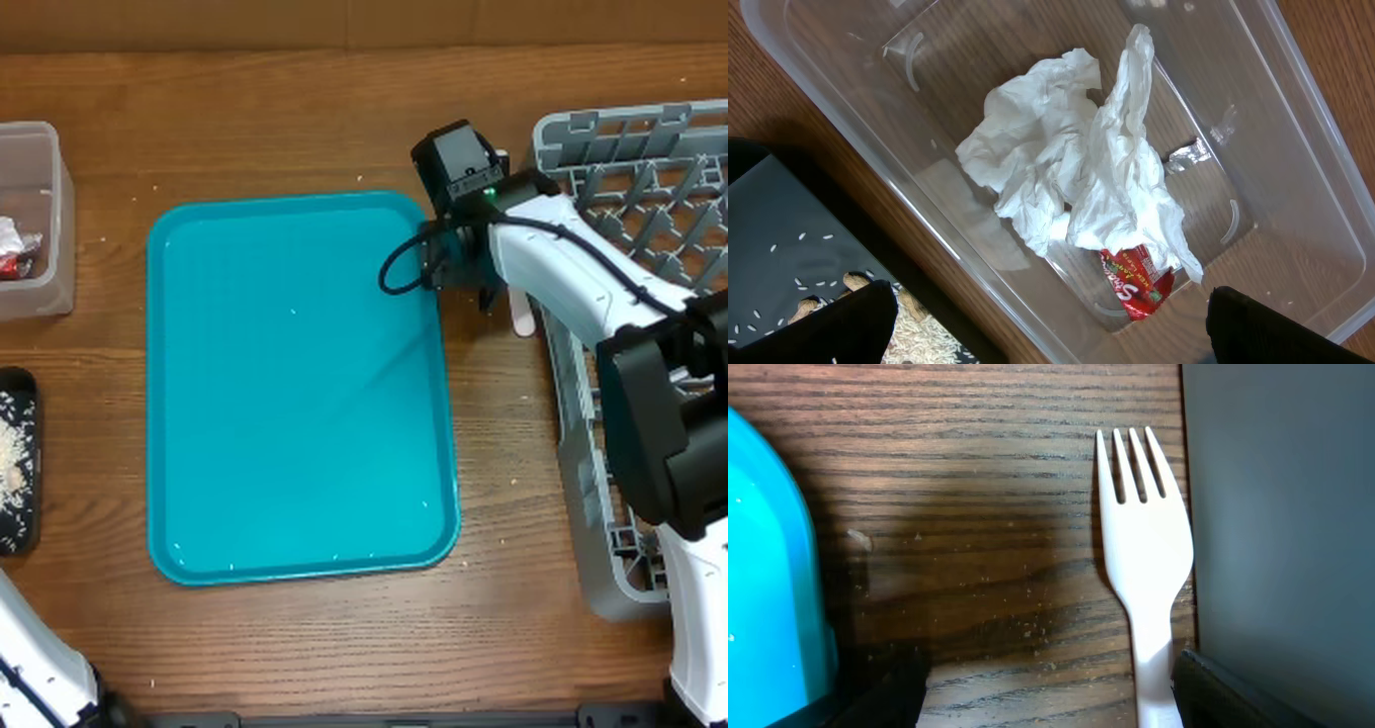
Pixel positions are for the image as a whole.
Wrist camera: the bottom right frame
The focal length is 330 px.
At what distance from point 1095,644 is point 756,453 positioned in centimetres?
10.5

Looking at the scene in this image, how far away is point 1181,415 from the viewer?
4.01 inches

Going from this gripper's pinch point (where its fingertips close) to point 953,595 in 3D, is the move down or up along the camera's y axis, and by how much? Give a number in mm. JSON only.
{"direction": "up", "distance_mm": 20}

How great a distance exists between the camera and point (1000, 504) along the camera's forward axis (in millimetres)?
97

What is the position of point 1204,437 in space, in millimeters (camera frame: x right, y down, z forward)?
(46, -32, 97)

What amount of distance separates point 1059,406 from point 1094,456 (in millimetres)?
18

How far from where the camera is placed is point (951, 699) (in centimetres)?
9.8

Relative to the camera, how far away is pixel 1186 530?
0.331 ft

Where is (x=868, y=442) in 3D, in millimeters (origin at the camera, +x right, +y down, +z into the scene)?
(-51, -29, 92)

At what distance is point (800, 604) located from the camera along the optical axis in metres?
0.084

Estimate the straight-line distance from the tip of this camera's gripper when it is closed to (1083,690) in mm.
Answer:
17

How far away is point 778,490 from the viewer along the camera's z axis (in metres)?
0.085

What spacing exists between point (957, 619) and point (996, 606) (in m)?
0.012

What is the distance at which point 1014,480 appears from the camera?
0.097 m

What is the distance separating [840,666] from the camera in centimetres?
9.4

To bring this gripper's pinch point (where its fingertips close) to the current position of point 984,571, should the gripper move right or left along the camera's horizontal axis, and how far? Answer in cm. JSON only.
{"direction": "left", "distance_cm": 1.9}

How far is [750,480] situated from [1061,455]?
84 millimetres

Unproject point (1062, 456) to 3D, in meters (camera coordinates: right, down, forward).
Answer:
(0.004, -0.026, 0.098)

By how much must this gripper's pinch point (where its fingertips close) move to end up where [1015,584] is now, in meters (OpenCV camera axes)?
(-0.010, -0.023, 0.004)

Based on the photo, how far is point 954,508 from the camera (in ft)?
0.313

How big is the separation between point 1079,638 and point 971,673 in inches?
1.34
